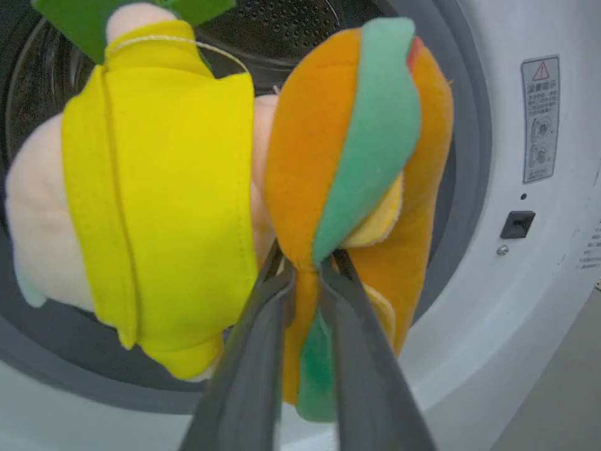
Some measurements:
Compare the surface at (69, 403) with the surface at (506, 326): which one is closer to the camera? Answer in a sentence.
The surface at (69, 403) is the nearer one.
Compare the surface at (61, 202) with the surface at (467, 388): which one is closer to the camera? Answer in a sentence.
The surface at (61, 202) is the nearer one.
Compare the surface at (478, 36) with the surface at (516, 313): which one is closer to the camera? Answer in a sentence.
The surface at (478, 36) is the nearer one.
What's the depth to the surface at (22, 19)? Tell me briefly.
Roughly 0.16 metres.
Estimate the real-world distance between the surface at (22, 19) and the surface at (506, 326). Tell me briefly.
Around 0.40 metres.
